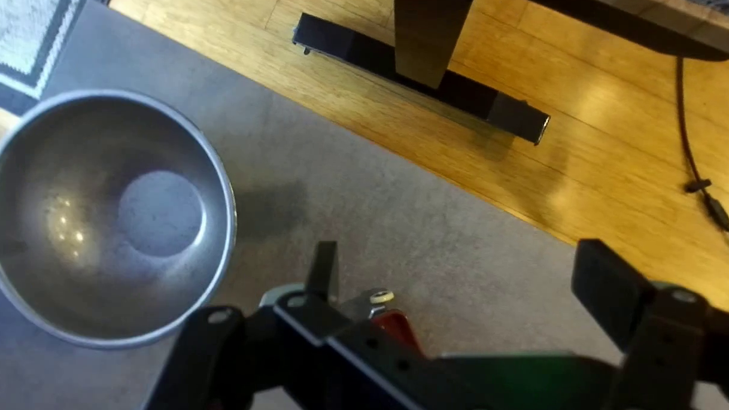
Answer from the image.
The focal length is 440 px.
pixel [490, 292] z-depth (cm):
38.4
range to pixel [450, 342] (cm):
38.8
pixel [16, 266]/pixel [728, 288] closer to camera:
pixel [16, 266]
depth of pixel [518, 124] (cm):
100.9
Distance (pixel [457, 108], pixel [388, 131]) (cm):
19.7
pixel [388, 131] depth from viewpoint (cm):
113.6
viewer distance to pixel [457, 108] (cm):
101.6
